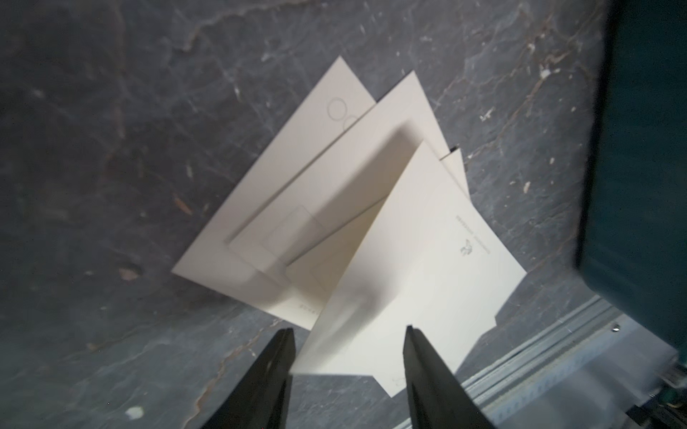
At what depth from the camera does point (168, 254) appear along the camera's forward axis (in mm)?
86

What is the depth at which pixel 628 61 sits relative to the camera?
0.350ft

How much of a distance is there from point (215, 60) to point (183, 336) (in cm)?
10.0

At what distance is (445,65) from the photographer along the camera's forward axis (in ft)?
0.304

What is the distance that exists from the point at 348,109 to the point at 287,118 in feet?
0.072

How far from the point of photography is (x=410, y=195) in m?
0.101

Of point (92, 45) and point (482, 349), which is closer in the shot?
point (92, 45)

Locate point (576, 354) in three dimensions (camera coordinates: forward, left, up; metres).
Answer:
(0.265, -0.254, -0.152)

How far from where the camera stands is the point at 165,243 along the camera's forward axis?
0.084m

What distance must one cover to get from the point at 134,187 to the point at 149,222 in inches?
0.46

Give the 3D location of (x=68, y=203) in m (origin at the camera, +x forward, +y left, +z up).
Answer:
(0.071, 0.083, 0.001)

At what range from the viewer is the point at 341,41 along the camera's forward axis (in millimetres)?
78

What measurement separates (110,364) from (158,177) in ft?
0.253

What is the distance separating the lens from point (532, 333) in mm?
210

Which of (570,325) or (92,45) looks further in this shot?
(570,325)

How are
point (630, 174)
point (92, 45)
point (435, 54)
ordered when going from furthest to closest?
point (630, 174)
point (435, 54)
point (92, 45)

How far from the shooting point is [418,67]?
0.090 metres

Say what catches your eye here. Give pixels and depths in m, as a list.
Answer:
- top card [419, 260]: 0.115 m
